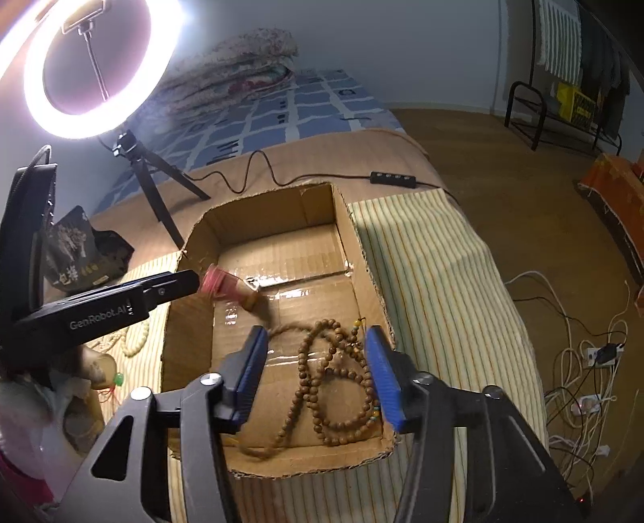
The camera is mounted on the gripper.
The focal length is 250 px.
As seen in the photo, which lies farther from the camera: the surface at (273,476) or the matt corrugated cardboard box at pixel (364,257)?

matt corrugated cardboard box at pixel (364,257)

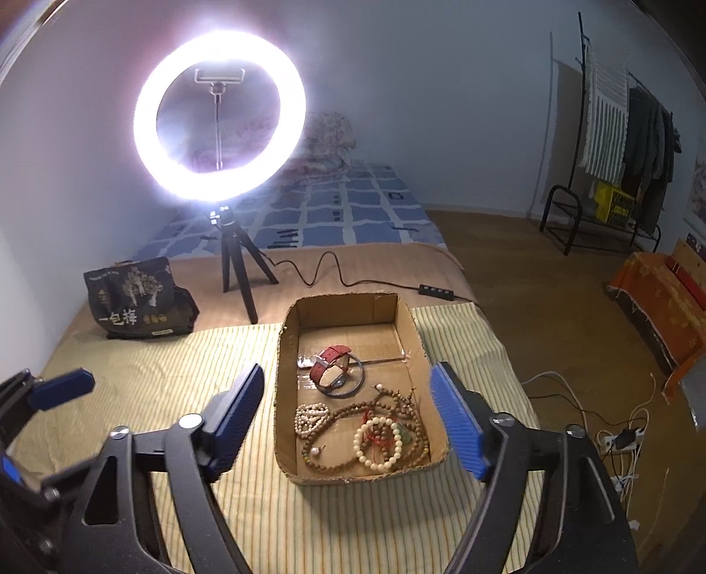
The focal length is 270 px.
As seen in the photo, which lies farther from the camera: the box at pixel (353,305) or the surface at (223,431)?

box at pixel (353,305)

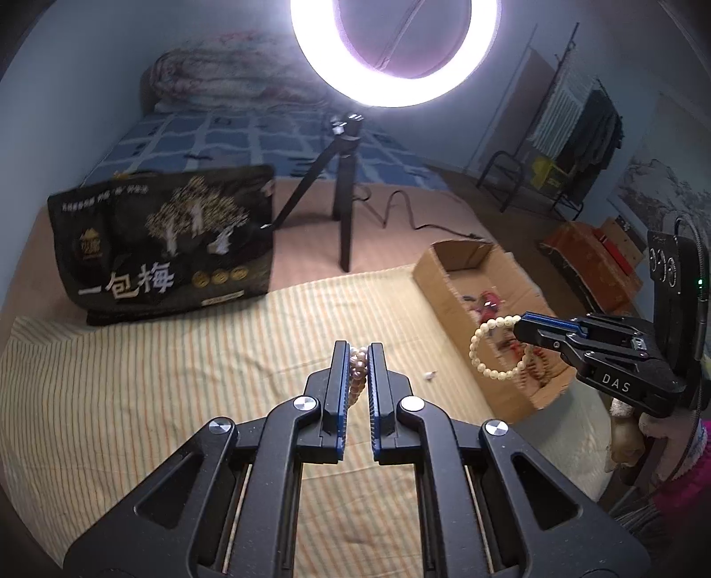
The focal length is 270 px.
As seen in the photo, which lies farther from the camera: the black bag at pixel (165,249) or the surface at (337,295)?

surface at (337,295)

